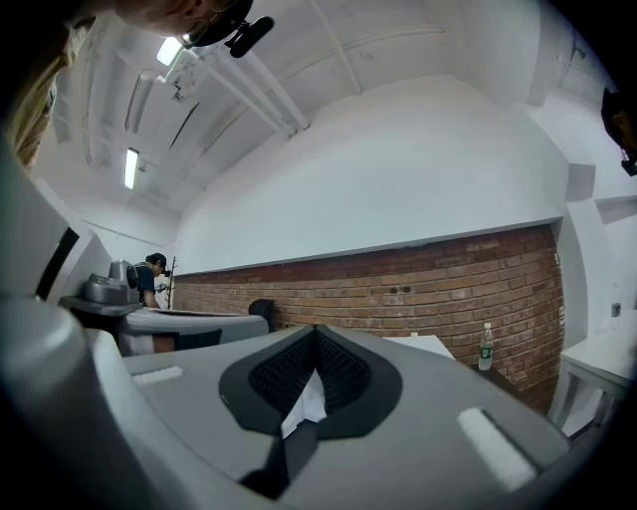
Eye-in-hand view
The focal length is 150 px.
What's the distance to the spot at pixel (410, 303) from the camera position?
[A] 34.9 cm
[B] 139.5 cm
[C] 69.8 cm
C
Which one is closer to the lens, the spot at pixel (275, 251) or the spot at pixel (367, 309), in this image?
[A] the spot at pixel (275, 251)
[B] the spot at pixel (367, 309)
B
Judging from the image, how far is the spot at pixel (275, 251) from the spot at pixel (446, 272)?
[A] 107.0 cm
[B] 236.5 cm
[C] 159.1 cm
A
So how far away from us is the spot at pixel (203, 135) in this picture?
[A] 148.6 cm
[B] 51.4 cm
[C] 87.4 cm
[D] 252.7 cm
A
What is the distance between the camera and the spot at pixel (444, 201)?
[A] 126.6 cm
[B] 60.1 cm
B
